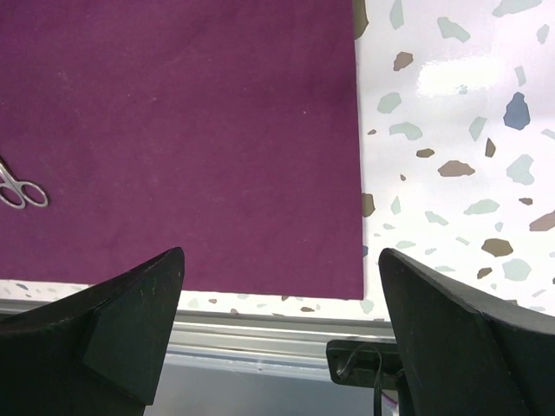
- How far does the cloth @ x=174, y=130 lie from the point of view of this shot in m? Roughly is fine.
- 0.23 metres
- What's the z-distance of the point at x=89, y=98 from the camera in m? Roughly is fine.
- 0.23 metres
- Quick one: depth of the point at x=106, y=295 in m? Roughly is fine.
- 0.09 metres
